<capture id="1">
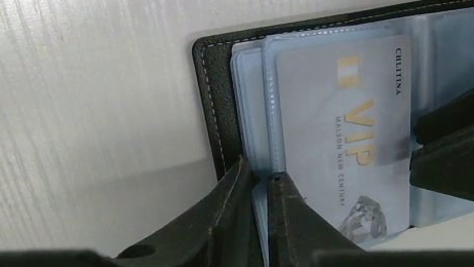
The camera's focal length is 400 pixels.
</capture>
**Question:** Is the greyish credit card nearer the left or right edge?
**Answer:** right

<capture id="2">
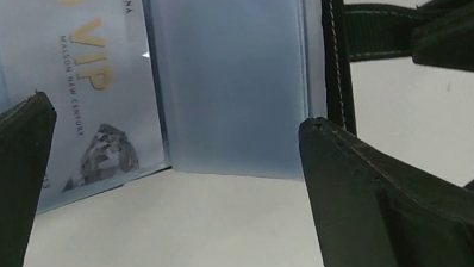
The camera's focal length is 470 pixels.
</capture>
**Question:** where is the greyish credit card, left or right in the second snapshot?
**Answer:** left

